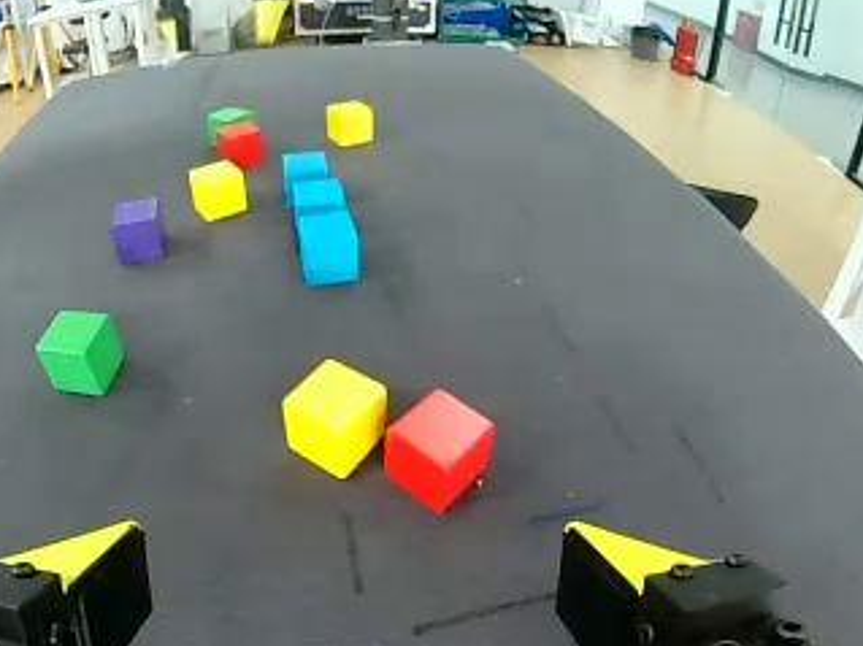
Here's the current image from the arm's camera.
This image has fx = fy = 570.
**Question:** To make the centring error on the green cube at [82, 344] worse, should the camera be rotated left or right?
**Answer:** right

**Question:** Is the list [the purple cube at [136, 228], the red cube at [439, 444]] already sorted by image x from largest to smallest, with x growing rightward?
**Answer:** no

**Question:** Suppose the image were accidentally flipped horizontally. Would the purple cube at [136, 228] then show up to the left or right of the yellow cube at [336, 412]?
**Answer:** right

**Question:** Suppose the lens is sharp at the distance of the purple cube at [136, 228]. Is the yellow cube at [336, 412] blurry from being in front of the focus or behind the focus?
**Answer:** in front of the focus

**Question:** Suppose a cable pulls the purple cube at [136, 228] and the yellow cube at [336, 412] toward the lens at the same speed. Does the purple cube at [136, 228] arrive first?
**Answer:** no

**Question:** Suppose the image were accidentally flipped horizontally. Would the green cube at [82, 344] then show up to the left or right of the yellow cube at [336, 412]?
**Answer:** right

